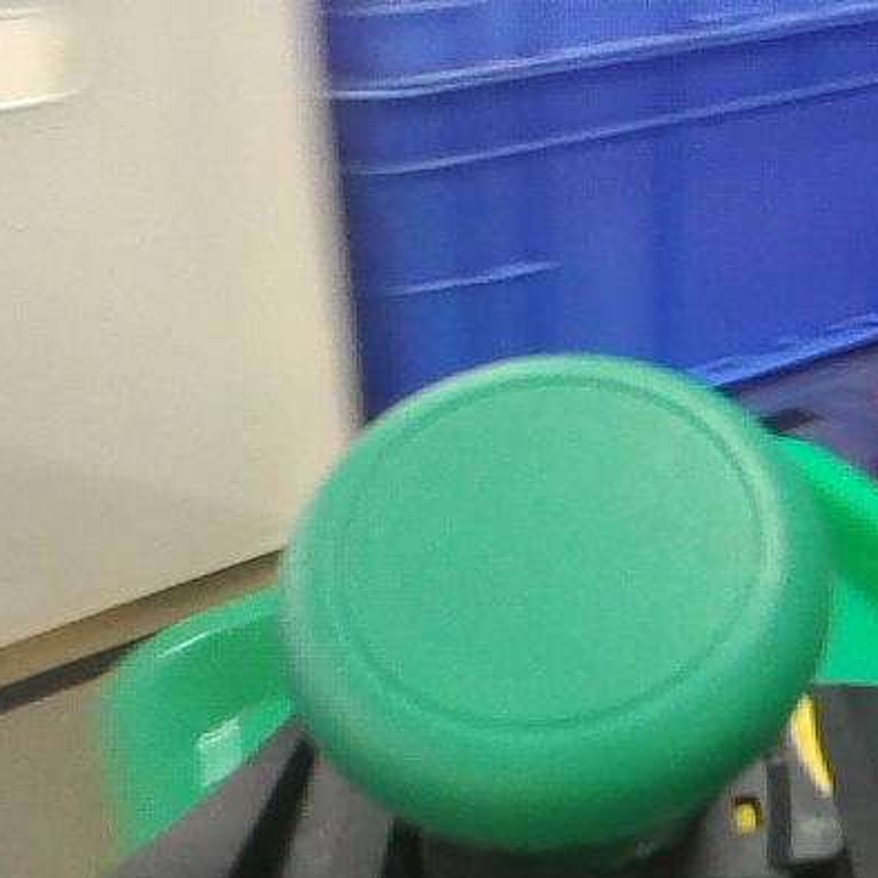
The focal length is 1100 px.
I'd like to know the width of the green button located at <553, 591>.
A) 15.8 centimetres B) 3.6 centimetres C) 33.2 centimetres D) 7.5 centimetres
B
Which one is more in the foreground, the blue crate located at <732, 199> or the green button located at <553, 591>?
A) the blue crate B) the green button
B
